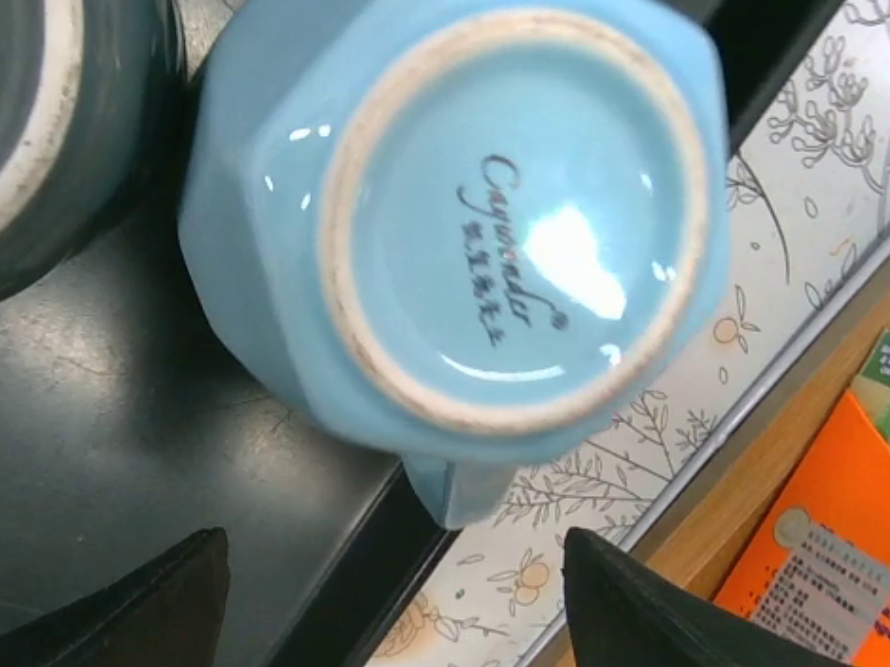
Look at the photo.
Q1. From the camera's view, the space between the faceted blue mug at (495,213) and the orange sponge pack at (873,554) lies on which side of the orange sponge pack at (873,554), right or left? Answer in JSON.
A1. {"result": "left"}

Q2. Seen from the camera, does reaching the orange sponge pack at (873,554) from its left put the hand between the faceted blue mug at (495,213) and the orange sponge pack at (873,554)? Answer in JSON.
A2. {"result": "yes"}

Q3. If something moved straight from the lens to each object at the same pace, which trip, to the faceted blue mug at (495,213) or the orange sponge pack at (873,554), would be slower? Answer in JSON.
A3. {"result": "the orange sponge pack"}

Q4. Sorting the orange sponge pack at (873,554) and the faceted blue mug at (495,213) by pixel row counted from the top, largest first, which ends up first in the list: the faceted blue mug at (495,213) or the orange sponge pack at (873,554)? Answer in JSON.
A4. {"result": "the orange sponge pack"}

